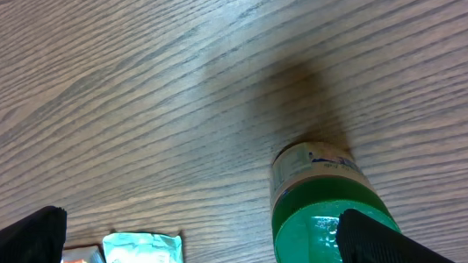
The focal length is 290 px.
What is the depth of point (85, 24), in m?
0.228
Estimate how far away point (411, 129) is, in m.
0.202
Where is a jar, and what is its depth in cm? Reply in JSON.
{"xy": [324, 208], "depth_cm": 13.6}
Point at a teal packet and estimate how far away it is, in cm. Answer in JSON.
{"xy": [144, 256], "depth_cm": 26.5}
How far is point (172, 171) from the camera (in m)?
0.252
